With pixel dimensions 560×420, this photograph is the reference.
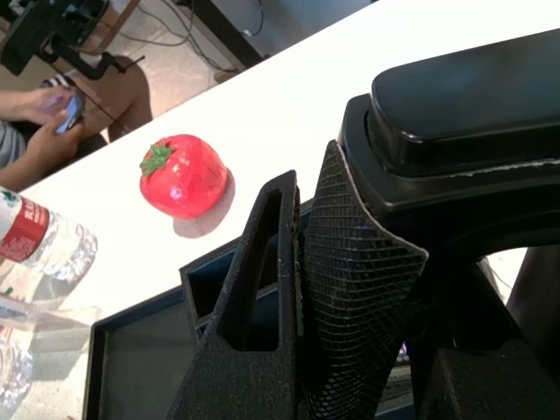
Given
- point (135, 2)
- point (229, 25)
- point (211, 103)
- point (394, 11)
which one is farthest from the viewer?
point (229, 25)

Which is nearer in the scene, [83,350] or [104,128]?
[83,350]

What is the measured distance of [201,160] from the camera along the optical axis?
1.498 feet

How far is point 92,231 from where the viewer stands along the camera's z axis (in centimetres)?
59.5

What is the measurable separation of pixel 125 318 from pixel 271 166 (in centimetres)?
19.3

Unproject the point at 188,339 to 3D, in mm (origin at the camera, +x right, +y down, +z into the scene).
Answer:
(-75, 107, 430)

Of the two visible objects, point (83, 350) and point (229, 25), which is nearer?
point (83, 350)

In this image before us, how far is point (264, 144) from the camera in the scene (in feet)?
1.58

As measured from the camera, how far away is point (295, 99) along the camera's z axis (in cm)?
47.9

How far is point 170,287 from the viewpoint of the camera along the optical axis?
0.48 meters

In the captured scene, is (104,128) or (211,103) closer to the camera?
(211,103)

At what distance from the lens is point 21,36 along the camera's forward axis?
3.285 ft

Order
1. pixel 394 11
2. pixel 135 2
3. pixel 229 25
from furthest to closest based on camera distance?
pixel 229 25, pixel 135 2, pixel 394 11

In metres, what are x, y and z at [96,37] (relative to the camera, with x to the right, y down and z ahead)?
(-0.354, -0.334, 1.022)

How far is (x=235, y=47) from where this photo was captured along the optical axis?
4.790ft

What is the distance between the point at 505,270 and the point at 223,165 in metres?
0.27

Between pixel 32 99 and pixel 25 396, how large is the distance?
32.06 inches

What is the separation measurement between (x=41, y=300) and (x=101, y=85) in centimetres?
71.2

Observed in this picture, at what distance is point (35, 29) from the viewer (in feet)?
3.30

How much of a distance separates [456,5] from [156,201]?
0.30 metres

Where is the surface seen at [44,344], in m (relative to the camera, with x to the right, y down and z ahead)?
(-0.245, 0.140, 0.545)

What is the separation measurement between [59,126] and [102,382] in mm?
751

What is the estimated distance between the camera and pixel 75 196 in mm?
647
